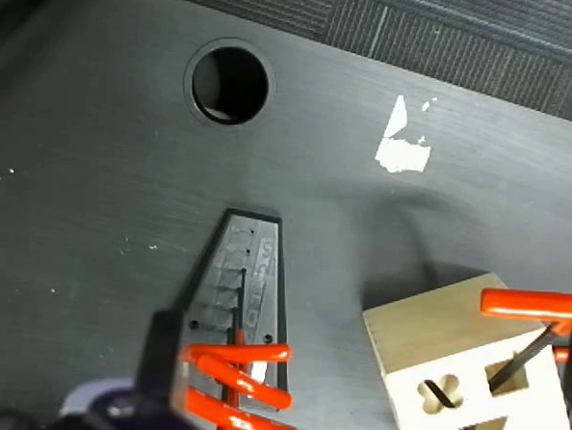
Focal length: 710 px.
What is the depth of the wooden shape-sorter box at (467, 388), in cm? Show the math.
Physical span ≈ 14.3 cm
Edges: (394, 411), (554, 362)
Apparent span = √((554 − 394)² + (411 − 362)²) = 167 px
Depth = focal length × physical span ÷ apparent span = 710 × 14.3 ÷ 167 = 60.8 cm
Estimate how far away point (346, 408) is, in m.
0.784
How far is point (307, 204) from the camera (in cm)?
70.7
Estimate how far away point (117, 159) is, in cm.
69.6
